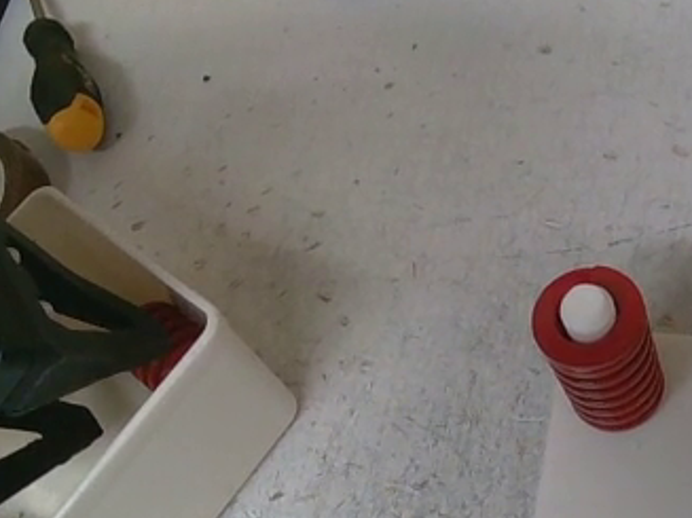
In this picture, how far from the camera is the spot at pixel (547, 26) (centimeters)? roughly 35 centimeters
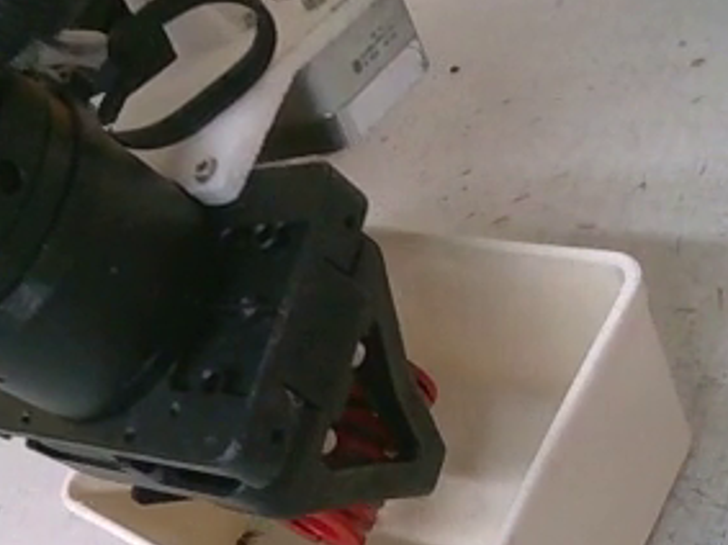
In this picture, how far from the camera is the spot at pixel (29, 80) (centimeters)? roughly 18 centimeters
